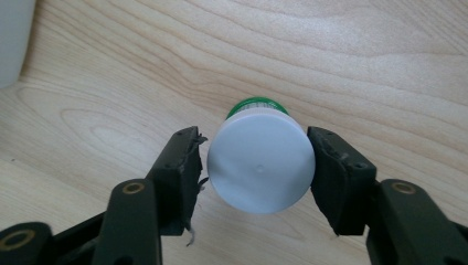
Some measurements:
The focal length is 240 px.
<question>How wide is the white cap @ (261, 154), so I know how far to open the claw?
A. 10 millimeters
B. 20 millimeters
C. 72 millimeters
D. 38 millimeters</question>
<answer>D.</answer>
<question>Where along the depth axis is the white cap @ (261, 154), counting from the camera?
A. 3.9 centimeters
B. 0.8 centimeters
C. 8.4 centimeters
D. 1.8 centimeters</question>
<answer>C.</answer>
